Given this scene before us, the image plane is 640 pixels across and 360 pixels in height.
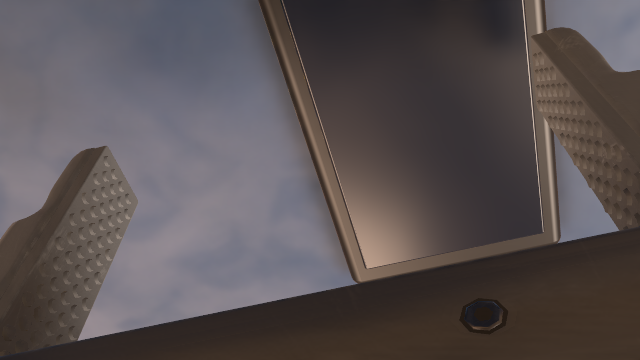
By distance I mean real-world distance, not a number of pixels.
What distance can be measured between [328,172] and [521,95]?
6.2cm

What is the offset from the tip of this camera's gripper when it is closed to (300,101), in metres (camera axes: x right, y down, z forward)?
(-0.005, -0.009, 0.018)

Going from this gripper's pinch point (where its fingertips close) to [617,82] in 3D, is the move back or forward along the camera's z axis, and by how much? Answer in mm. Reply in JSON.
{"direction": "back", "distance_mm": 44}

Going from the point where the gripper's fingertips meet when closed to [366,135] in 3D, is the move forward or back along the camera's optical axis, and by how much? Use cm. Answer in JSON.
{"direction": "forward", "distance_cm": 2.2}

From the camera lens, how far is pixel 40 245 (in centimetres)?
12.4

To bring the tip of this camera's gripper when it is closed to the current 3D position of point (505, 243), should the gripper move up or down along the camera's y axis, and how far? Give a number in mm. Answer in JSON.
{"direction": "down", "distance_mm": 36}

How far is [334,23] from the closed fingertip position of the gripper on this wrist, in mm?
28

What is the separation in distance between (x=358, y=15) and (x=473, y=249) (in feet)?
0.306

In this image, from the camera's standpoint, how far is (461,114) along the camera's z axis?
0.173 metres

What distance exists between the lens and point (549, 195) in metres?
0.192

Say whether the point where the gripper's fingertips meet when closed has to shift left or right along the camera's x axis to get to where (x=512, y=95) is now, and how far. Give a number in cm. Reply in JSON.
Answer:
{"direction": "right", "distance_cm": 5.6}

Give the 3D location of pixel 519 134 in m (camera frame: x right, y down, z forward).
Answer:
(0.060, -0.014, 0.177)

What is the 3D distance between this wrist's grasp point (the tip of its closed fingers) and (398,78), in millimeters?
29

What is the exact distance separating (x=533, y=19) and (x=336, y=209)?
3.25 inches

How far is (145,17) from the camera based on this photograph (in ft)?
0.549

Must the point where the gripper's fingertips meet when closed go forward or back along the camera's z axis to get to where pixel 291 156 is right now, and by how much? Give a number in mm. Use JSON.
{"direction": "forward", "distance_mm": 38}

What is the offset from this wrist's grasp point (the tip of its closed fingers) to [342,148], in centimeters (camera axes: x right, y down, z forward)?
(0.8, 0.5, 2.4)

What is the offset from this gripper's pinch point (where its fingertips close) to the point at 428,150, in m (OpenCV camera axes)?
(0.034, 0.005, 0.025)

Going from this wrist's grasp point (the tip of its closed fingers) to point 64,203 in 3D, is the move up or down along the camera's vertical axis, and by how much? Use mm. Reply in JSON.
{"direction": "down", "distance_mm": 20}

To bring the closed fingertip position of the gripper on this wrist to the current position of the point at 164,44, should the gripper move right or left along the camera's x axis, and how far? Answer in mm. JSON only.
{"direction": "left", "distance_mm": 44}
